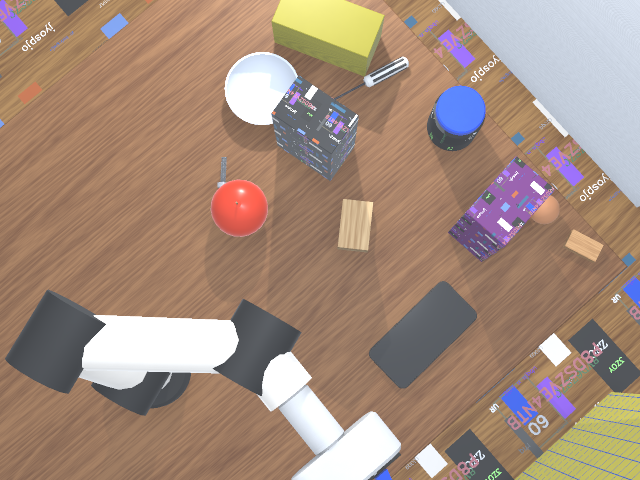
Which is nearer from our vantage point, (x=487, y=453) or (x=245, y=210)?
(x=245, y=210)

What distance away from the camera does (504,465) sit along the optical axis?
6.599 feet

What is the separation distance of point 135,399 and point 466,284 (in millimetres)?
490

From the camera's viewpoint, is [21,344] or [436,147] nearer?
[21,344]

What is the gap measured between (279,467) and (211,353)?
0.32 meters

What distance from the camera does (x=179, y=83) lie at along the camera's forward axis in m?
1.39

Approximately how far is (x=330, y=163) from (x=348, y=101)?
0.17 m

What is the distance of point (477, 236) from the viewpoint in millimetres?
1248

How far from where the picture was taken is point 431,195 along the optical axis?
1.37 m

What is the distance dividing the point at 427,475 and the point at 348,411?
29.54 inches

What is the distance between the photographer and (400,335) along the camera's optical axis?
133.5 cm

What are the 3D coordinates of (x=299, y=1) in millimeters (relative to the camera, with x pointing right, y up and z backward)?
(-28, 330, -1319)

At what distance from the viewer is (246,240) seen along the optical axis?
1.36m

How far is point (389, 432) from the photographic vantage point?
1.10 m

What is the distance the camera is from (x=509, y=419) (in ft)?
6.64

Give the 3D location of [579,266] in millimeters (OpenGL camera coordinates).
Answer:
(369, -38, -1356)

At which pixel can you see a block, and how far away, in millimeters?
(355, 225), 1339 millimeters

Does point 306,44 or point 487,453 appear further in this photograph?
point 487,453
